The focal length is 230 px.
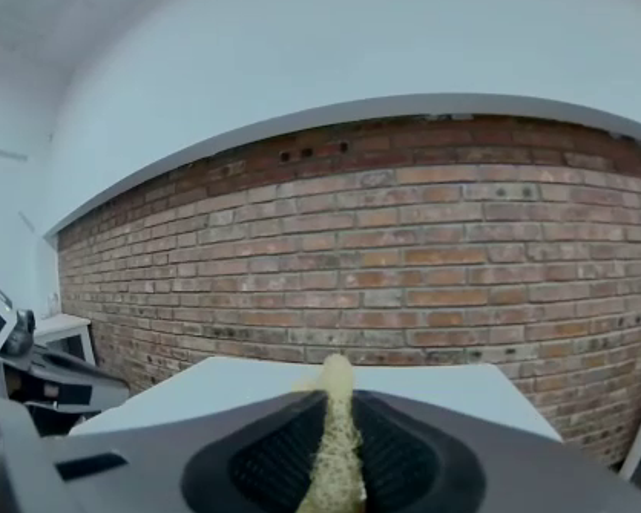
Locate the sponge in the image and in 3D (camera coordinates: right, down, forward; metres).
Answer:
(336, 454), at (0.006, 0.095, 0.089)

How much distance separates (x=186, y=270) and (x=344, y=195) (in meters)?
0.66

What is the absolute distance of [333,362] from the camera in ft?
0.40

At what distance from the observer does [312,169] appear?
698mm

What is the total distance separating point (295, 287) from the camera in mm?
705

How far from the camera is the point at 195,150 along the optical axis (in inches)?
28.07

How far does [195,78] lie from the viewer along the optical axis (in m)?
0.69

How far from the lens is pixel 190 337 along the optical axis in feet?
2.75

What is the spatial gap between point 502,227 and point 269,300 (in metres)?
0.73

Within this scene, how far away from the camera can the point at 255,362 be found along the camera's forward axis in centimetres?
61.5

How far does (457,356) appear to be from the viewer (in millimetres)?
554

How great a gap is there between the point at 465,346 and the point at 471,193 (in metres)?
0.43

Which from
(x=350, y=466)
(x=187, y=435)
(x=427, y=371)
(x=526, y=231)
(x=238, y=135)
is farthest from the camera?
(x=238, y=135)

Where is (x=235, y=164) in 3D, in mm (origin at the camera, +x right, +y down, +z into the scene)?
(-304, -327, 785)

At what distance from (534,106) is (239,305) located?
3.542 feet

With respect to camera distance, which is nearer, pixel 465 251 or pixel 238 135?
pixel 465 251

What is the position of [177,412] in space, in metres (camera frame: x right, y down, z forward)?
(-0.287, 0.297, 0.361)

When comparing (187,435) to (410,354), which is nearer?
(187,435)
